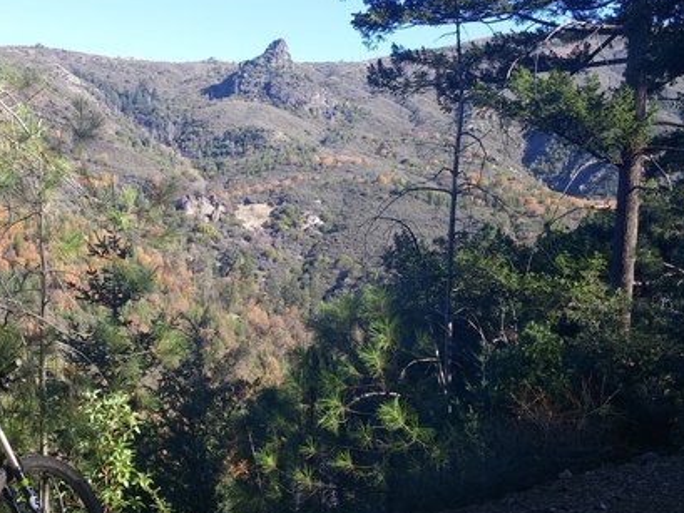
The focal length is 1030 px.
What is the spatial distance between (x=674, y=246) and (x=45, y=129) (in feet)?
59.4

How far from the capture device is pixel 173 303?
77.6 ft

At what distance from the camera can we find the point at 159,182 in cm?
1463

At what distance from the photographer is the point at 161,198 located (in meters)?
13.4

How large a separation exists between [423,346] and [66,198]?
1406 cm

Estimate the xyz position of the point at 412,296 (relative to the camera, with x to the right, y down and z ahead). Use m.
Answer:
(1.64, 0.96, 24.79)

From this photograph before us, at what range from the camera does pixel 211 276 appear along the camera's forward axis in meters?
50.3

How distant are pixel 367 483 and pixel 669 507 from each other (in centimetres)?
904

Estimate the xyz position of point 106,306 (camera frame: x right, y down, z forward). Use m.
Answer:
(-4.30, 0.92, 18.48)

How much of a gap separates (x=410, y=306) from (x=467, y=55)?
6.27 metres

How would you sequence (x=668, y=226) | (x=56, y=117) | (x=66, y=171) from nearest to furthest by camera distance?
1. (x=66, y=171)
2. (x=56, y=117)
3. (x=668, y=226)

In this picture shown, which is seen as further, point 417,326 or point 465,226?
point 465,226

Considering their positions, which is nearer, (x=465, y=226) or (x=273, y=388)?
(x=273, y=388)

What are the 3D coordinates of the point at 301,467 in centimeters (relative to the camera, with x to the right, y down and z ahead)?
(-70, 363, 1773)

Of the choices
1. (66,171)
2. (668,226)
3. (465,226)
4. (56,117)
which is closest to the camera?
(66,171)

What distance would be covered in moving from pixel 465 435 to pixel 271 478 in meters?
4.18

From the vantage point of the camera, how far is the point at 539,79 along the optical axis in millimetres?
17369

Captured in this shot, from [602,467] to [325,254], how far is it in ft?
208

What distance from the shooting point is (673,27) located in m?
14.7

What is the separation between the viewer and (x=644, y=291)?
21.9 m

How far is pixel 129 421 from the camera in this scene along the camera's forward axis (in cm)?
1295

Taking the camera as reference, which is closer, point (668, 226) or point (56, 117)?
point (56, 117)

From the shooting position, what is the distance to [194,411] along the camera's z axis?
1672 cm
